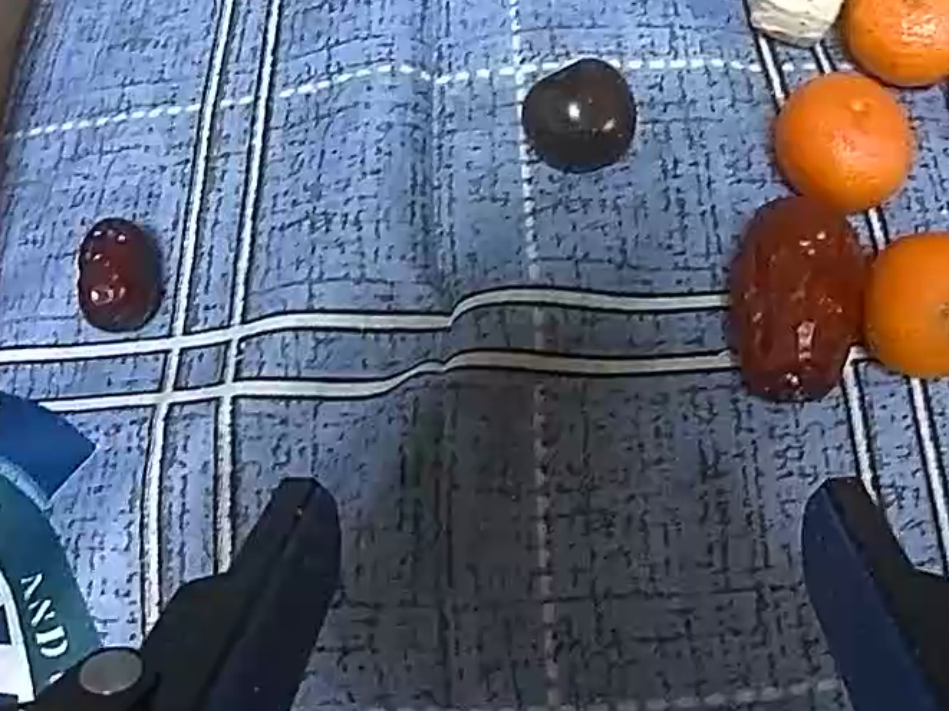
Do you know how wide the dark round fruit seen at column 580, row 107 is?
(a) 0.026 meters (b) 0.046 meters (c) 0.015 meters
a
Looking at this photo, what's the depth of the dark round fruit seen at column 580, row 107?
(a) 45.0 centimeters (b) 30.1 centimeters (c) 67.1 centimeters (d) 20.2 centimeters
d
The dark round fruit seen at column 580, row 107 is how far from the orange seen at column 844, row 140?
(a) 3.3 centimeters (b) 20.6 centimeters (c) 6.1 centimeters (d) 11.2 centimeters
c
